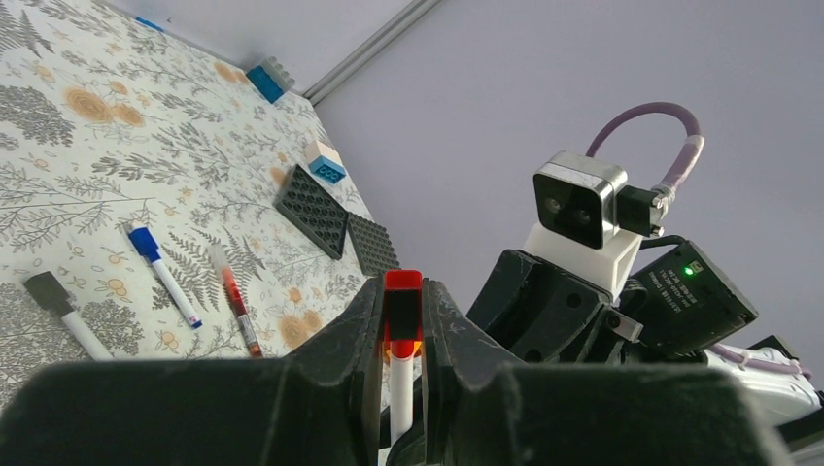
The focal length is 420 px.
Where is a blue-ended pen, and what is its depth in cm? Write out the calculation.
Position in the image: (141, 238)
Endpoints: (133, 224), (197, 327)
Span in pixels = √((197 - 133)² + (327 - 224)²) = 121 px
Real span ≈ 11.0 cm
Distance from the camera = focal length · real span / span in pixels = 420 · 11.0 / 121 = 38.2 cm
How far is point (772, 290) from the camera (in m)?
0.666
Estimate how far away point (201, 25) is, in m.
0.642
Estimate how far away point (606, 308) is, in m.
0.196
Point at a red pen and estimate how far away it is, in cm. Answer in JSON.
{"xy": [216, 252], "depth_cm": 44.6}
